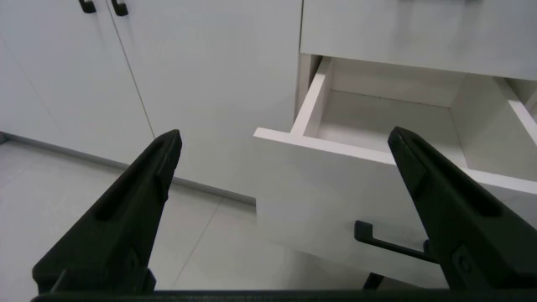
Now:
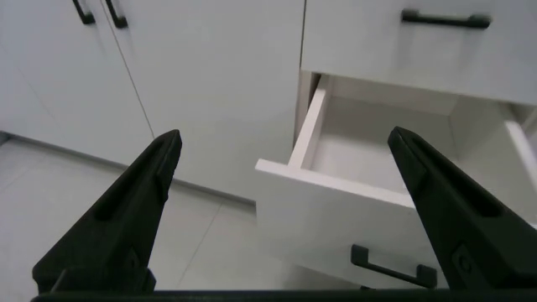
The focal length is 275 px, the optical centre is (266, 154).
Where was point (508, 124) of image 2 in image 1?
[511, 103]
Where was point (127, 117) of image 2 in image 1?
[126, 110]
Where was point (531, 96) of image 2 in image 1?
[534, 71]
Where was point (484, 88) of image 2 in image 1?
[485, 64]
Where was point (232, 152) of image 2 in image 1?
[231, 144]
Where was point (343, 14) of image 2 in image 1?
out of view
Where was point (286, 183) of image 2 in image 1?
[286, 151]
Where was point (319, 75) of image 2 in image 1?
[319, 60]
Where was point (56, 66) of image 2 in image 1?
[56, 60]
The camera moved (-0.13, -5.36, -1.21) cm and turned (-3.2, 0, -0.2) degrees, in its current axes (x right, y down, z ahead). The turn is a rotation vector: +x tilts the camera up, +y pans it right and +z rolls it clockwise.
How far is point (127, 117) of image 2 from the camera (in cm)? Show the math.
Same point in image 1: (126, 110)
Lens distortion: small
Corrected for the turn = (126, 110) rotated by (3.2, 0, 0.2) degrees = (125, 94)
Shift in y = 94 - 117 = -23 px
Pixels from centre = 94 - 154 = -60 px
Depth = (focal length * move down - pixels from centre * move ahead) / shift = (275 * (-5.36) - (-60) * (-1.21)) / (-23) = (-1474 - 72.6) / (-23) = -1546.6 / (-23) = 67.2 cm
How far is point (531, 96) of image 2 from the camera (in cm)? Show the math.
Same point in image 1: (534, 71)
Lens distortion: small
Corrected for the turn = (534, 71) rotated by (3.2, 0, 0.2) degrees = (539, 55)
Shift in y = 55 - 96 = -41 px
Pixels from centre = 55 - 154 = -99 px
Depth = (focal length * move down - pixels from centre * move ahead) / shift = (275 * (-5.36) - (-99) * (-1.21)) / (-41) = (-1474 - 119.79) / (-41) = -1593.79 / (-41) = 38.9 cm
